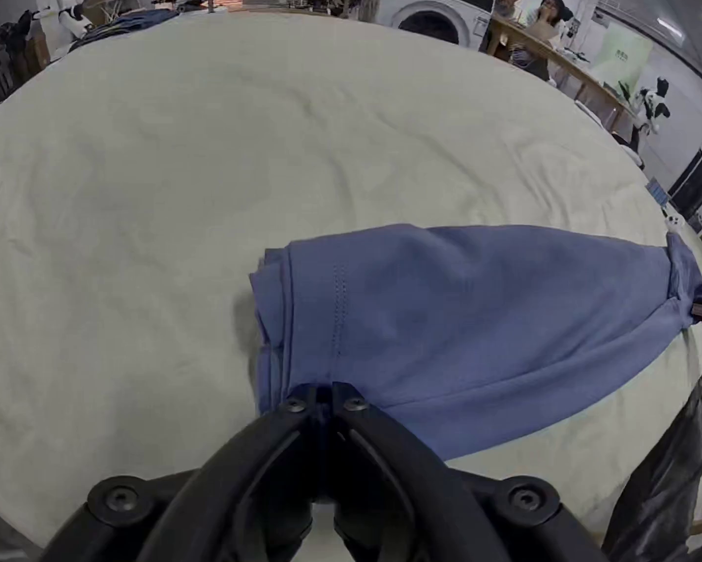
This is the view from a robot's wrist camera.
Prompt: Give me the range from the camera to pixel (492, 87).
Response: 41.5 centimeters

Prompt: Measure pixel (310, 18) to pixel (117, 53), straight line.
Response: 50.4 centimeters

Prompt: Is the separation between pixel (480, 42) and the camera under 60 centimeters?
Response: Nope

Prompt: What distance separates pixel (480, 42) from pixel (175, 48)?
Response: 150.4 centimeters

Prompt: Who is nearer to the camera, pixel (117, 53) or pixel (213, 24)?
Response: Pixel (117, 53)

Prompt: Is pixel (542, 107) less than 90 centimeters out from the lens?
Response: Yep

Prompt: Figure out whether pixel (310, 18) or pixel (175, 48) is nearer the camera.
Response: Pixel (175, 48)

